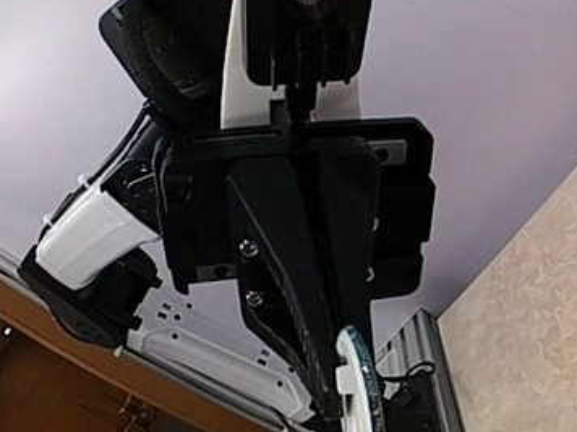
Now find how far pixel x=310, y=293 is from pixel x=540, y=41.
[A] 118.8 cm
[B] 248.2 cm
[C] 56.9 cm
Answer: C
In this picture, how far from the camera is pixel x=540, y=41?
[A] 34.3 cm
[B] 165.4 cm
[C] 97.9 cm
[D] 58.0 cm
Answer: D
From where this photo was taken, how far away is pixel x=111, y=118?
[A] 65.7 cm
[B] 104.9 cm
Answer: A
which of pixel x=310, y=293 and pixel x=525, y=254 does the camera see from farther away
[A] pixel x=525, y=254
[B] pixel x=310, y=293
Answer: A
Please report the distance between the lens and pixel x=522, y=177.
[A] 110.7 cm
[B] 65.6 cm
Answer: B
